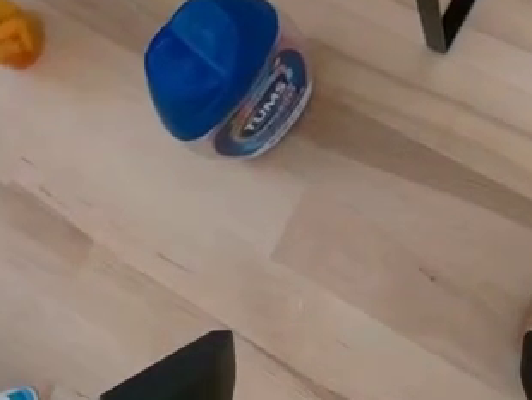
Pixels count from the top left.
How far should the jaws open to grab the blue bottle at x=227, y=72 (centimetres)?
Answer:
7.1
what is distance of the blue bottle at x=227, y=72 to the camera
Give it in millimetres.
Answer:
227
